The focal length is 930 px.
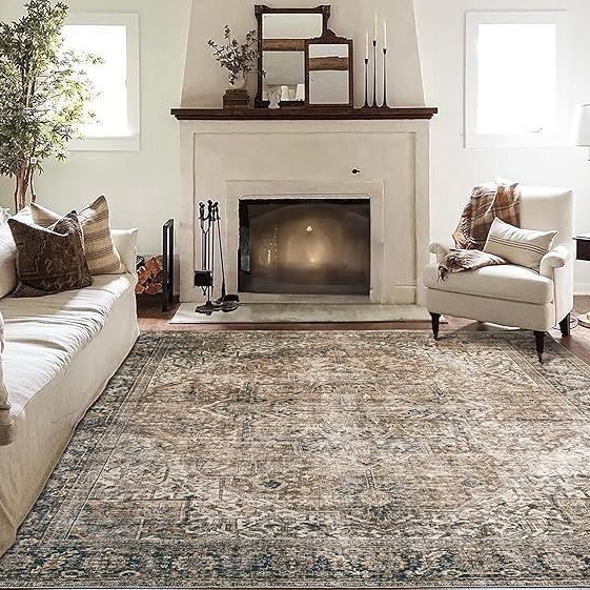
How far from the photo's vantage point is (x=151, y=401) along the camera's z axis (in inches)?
174

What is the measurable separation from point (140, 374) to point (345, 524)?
85.4 inches

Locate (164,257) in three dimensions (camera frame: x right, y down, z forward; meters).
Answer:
(-0.96, -0.28, 6.88)

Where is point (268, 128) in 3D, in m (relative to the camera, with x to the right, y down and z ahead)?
(-0.20, -1.24, 6.92)

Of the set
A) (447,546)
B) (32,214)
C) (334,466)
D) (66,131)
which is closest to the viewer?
(447,546)

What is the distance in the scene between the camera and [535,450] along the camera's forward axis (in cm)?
371

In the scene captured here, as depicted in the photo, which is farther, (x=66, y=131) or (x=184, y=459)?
(x=66, y=131)

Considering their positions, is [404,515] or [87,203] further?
[87,203]

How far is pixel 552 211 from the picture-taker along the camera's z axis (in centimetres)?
582

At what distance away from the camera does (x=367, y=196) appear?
7.02 metres

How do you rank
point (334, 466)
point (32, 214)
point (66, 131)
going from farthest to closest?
1. point (66, 131)
2. point (32, 214)
3. point (334, 466)

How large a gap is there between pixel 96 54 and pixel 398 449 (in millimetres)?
4527

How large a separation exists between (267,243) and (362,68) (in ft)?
4.91

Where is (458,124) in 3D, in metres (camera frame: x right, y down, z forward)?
(1.28, -1.34, 7.29)

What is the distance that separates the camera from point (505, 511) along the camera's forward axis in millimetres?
3095

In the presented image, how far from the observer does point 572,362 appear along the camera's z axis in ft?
17.1

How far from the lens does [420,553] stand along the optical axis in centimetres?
279

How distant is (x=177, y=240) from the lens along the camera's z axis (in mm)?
7240

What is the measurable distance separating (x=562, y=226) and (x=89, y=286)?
2.91m

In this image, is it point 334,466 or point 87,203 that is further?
point 87,203

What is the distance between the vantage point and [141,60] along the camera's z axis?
7.25 metres

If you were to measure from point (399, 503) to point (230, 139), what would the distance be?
4.28m

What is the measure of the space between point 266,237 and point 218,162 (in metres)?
0.68
